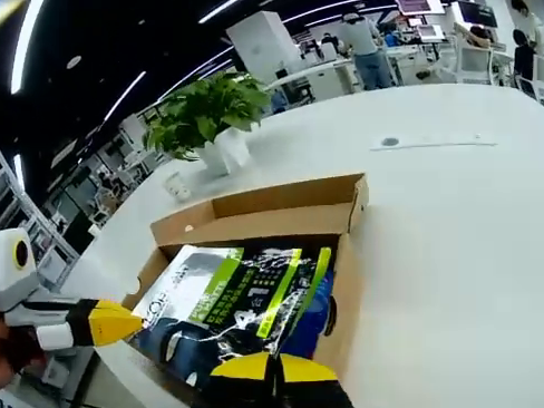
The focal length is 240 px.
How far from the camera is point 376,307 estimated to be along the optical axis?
208 millimetres

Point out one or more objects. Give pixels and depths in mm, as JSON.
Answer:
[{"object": "box", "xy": [262, 206], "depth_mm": 410}, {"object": "table", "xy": [463, 234], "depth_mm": 218}, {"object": "potted plant", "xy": [206, 110], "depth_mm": 588}]

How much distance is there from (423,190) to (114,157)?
6.899m

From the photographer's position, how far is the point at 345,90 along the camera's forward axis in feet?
9.472

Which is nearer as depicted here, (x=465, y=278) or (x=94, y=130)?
(x=465, y=278)

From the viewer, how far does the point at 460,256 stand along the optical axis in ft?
0.653

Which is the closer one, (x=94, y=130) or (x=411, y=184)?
(x=411, y=184)

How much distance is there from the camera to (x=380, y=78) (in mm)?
2241

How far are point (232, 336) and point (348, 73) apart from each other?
372.0cm

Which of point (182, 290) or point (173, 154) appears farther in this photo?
point (173, 154)

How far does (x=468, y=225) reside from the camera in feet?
0.730

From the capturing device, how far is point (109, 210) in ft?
13.988

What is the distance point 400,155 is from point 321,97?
2980mm

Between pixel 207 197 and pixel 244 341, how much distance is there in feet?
1.836

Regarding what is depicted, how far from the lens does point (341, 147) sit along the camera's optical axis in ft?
1.755

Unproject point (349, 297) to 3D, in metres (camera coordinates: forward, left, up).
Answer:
(0.184, -0.068, -0.079)

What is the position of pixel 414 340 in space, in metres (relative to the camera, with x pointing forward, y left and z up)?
(0.161, -0.133, -0.120)

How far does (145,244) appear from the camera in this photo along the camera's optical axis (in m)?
0.619
